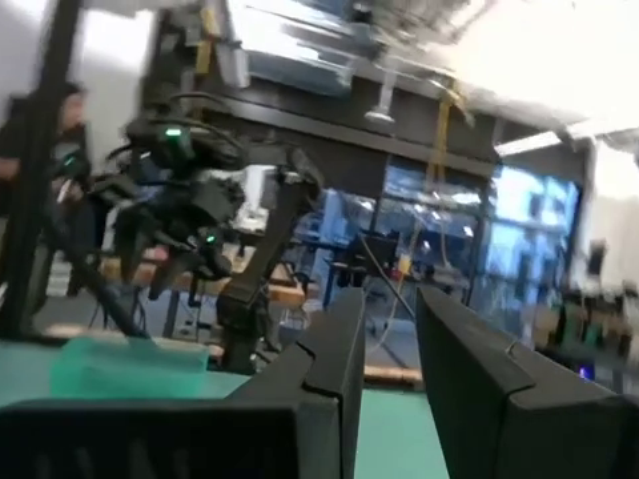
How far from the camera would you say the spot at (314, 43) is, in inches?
153.7 inches
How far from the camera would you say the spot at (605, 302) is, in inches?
138.7 inches
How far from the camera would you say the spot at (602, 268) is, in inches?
173.3 inches
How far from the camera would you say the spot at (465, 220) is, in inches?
181.8 inches
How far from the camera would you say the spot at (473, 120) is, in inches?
182.7 inches
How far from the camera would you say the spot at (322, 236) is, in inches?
177.3 inches
